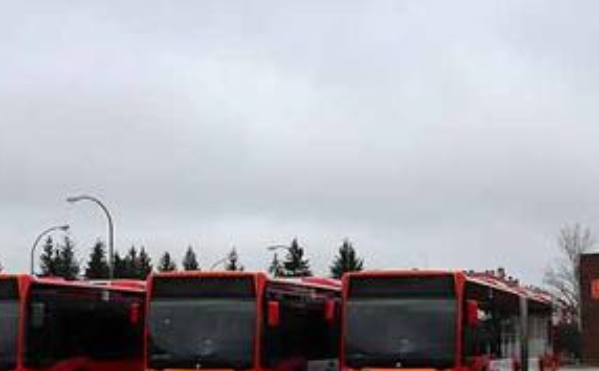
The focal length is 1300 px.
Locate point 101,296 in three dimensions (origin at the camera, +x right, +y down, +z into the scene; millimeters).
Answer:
(-4541, 2549, 29662)

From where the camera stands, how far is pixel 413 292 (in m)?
25.9

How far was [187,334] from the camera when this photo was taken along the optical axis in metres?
25.7

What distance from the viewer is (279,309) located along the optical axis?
26195 mm

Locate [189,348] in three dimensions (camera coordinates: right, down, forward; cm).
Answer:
(-217, 323, 2560)

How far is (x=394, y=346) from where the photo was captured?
25.4 m

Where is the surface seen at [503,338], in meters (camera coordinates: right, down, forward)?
(4.81, 3.62, 31.13)

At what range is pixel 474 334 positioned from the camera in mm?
26499

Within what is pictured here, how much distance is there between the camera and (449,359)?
25.3 metres

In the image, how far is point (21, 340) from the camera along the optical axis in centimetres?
2620

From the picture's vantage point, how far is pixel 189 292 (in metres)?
26.2

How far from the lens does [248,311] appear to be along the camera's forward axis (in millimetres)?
25759

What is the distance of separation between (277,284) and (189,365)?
2719mm
